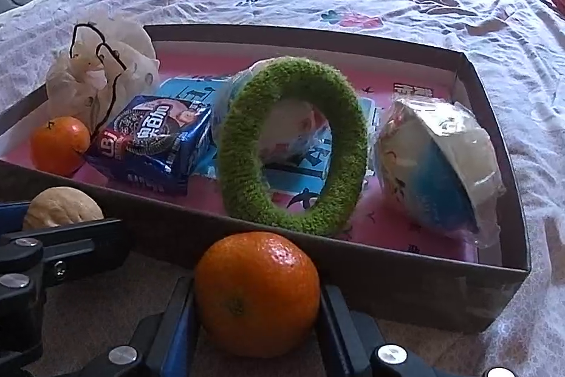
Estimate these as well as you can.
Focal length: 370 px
Q: If a vertical line swept across the image from left to right, which would it hit last: the tangerine at column 257, row 287 or the blue snack packet at column 152, row 145?
a. the tangerine
b. the blue snack packet
A: a. the tangerine
Q: Sliding the camera sideways to centre the blue snack packet at column 152, row 145, which way should it move, left or right?
a. left
b. right
A: a. left
Q: Of the statements the blue snack packet at column 152, row 145 is nearer or the tangerine at column 257, row 287 is nearer, regarding closeness to the lens, which one is an error?
a. the blue snack packet is nearer
b. the tangerine is nearer
A: a. the blue snack packet is nearer
Q: Cropping slivers off the image's upper edge, which object is lost sooner, the tangerine at column 257, row 287 or the blue snack packet at column 152, row 145?
a. the blue snack packet
b. the tangerine
A: a. the blue snack packet
Q: If fog creeps into the image from the bottom edge, which of the blue snack packet at column 152, row 145 or the tangerine at column 257, row 287 is swallowed first?
a. the tangerine
b. the blue snack packet
A: a. the tangerine
